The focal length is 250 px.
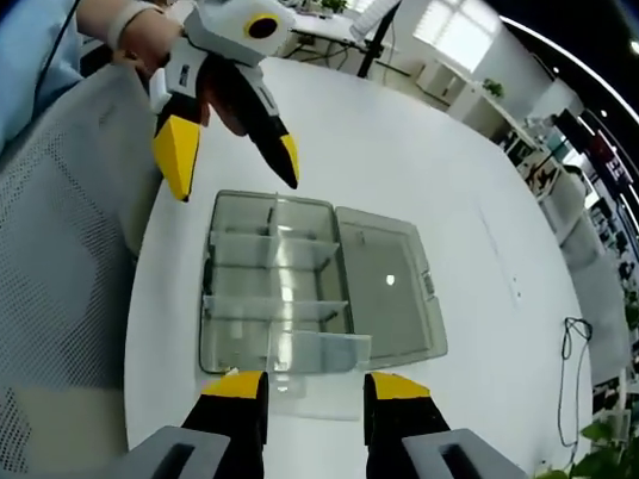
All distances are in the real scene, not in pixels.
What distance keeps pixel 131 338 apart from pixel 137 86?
27.7 centimetres

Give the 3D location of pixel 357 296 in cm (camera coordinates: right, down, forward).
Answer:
(3.5, 5.2, 22.7)

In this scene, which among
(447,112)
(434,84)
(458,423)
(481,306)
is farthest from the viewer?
(434,84)

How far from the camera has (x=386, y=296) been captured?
0.240 m

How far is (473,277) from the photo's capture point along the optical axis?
34.1 centimetres

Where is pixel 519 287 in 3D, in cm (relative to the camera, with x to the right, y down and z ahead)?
(39.8, 8.5, 37.9)

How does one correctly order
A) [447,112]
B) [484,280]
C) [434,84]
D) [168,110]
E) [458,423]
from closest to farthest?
[168,110] → [458,423] → [484,280] → [447,112] → [434,84]

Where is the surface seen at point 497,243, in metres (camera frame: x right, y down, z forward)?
(0.365, 0.000, 0.424)

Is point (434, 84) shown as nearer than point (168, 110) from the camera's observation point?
No

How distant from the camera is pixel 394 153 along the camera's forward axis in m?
0.451

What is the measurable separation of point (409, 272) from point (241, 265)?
7.03 inches

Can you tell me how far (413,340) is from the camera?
0.728 feet

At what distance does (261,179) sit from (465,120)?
148.36 inches

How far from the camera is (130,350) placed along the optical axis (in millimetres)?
158

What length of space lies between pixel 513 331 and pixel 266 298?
0.400m

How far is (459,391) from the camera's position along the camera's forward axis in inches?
9.03

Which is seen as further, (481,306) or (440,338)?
(481,306)

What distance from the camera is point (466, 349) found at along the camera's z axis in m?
0.265

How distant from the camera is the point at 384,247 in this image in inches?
10.72

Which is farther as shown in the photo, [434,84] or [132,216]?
[434,84]

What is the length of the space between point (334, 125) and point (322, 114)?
0.038 meters

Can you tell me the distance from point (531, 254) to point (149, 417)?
775mm

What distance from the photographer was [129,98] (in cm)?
19.4
